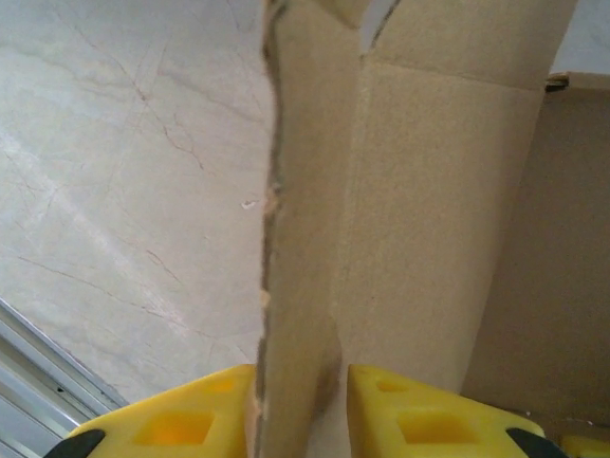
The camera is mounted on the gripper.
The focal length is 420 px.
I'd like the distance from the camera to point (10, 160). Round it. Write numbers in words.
Nine inches
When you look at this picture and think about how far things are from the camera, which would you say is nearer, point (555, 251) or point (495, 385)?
Point (555, 251)
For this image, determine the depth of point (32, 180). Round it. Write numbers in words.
Nine inches
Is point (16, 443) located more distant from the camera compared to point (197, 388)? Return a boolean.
True
